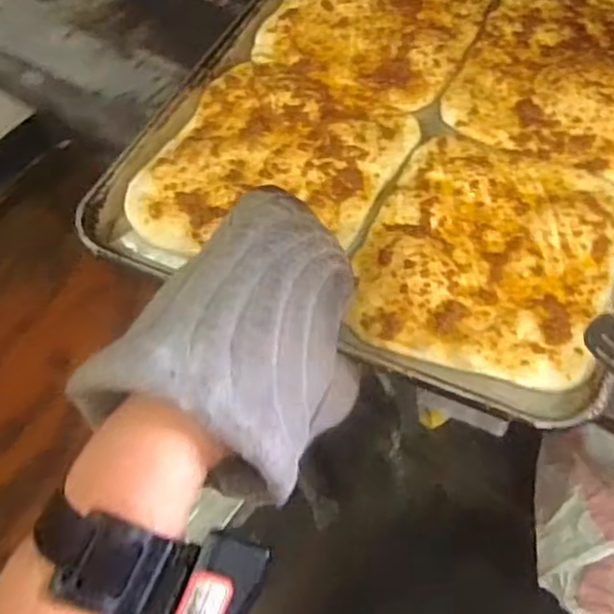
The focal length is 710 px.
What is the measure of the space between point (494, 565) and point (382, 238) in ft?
3.118

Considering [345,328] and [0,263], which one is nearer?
[345,328]

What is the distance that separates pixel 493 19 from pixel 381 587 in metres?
1.052

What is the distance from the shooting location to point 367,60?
615 millimetres

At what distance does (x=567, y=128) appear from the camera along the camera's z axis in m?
0.532

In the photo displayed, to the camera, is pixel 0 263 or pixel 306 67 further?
pixel 0 263

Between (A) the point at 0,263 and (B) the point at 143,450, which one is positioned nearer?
(B) the point at 143,450

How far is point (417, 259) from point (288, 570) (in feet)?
3.228

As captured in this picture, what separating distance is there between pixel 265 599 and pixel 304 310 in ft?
3.428

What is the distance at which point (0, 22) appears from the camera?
75.1cm

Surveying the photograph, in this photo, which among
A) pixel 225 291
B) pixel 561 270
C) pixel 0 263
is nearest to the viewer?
pixel 225 291

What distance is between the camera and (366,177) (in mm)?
546

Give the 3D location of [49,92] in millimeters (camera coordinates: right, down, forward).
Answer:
(-232, -202, 680)

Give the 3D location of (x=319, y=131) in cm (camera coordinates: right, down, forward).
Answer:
(1.1, -14.7, 57.7)

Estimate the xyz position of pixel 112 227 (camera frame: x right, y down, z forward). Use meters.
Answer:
(-0.147, -0.067, 0.587)

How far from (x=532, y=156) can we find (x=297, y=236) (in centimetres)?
22.5

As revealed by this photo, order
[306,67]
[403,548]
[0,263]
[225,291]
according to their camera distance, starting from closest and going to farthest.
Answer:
[225,291], [306,67], [0,263], [403,548]

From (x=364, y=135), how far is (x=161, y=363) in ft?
0.905

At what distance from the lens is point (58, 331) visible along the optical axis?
2.604ft

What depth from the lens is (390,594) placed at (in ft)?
4.396

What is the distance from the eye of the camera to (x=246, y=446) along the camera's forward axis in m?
0.355

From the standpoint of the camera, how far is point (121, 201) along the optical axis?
0.589m

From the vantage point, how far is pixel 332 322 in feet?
1.325
